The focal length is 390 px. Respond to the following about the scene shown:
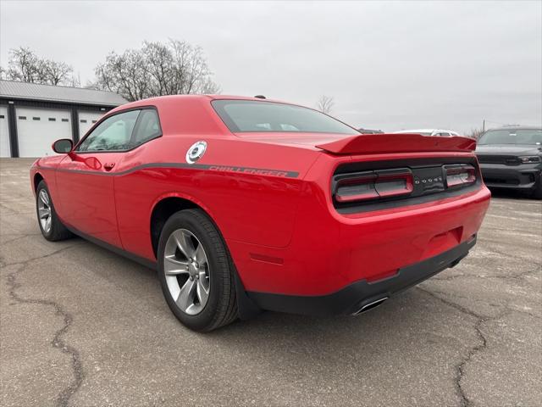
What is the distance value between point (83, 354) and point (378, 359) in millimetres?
1636

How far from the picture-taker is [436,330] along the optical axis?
2.48 meters

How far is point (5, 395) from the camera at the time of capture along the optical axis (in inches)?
71.4

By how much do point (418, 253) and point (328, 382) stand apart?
81 cm

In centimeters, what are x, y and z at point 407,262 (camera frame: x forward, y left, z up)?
(199, -70, -30)

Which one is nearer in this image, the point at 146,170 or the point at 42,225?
the point at 146,170

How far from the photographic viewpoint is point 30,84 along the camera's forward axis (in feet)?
91.1

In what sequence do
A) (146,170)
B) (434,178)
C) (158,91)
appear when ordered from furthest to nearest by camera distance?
(158,91)
(146,170)
(434,178)

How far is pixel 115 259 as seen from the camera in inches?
151

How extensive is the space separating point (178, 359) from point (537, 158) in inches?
327

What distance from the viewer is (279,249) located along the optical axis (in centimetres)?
184

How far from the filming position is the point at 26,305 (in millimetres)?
2781

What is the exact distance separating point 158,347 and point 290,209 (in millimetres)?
1196

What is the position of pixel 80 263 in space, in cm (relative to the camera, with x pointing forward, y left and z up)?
(372, 184, -57)

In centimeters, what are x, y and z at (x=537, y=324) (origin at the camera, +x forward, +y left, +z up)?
(259, -178, -81)

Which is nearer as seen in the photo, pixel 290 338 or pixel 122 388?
pixel 122 388

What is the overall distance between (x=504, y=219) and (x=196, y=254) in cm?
551

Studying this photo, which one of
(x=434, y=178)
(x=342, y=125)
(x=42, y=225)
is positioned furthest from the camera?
(x=42, y=225)

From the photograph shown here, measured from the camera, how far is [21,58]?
42.1 meters

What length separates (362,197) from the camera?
1831mm

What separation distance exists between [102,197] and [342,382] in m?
2.31

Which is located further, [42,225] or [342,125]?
[42,225]

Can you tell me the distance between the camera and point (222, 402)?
1783 millimetres
